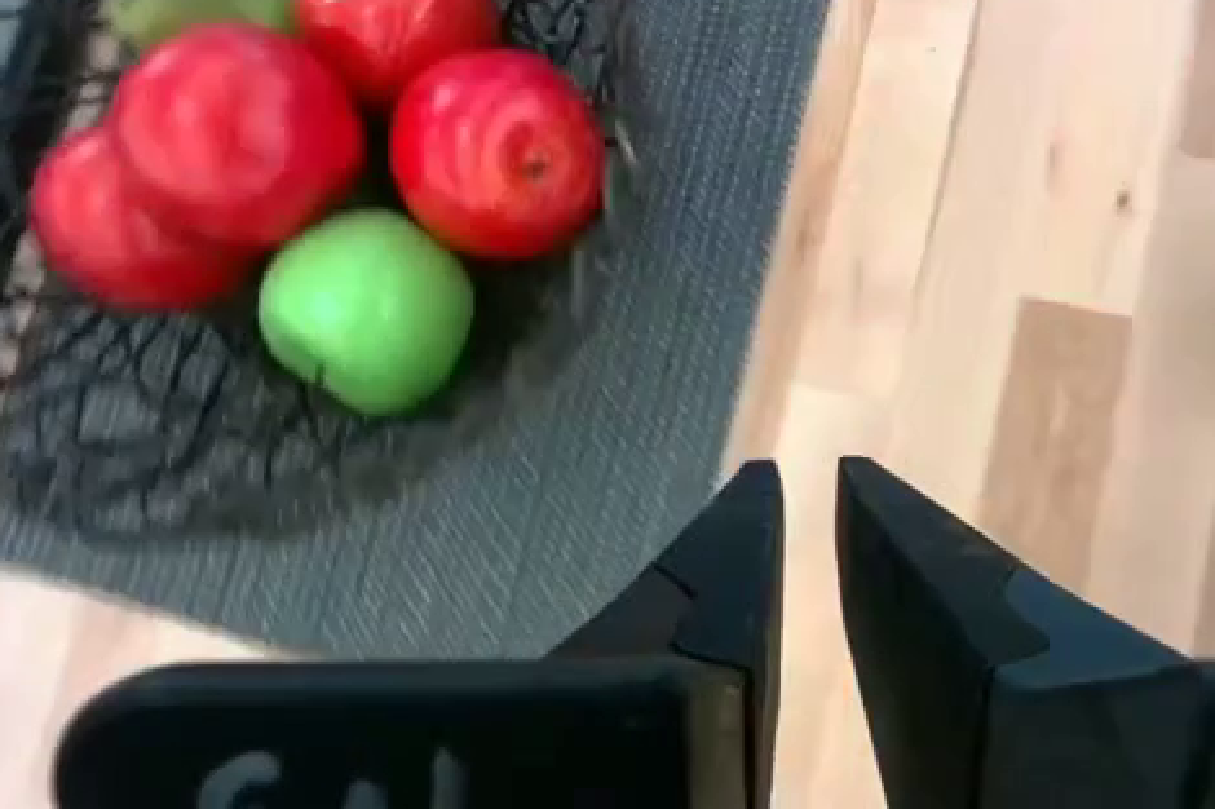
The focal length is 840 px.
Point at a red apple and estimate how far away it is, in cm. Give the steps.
Pixel: (497, 138)
Opposite edges: (391, 153), (603, 153)
Apparent size = 603 - 391 = 212 px
Physical size ≈ 7.9 cm
Distance from the camera = focal length × physical size / apparent size = 840 × 7.9 / 212 = 31.3 cm
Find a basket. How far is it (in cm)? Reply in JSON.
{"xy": [158, 438], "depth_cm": 36.3}
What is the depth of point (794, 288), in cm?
37.1
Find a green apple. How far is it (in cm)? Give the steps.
Pixel: (365, 293)
Opposite edges: (280, 253), (457, 360)
Apparent size = √((457 - 280)² + (360 - 253)²) = 207 px
Physical size ≈ 7.6 cm
Distance from the camera = focal length × physical size / apparent size = 840 × 7.6 / 207 = 30.8 cm
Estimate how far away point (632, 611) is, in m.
0.066
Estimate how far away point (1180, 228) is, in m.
0.352
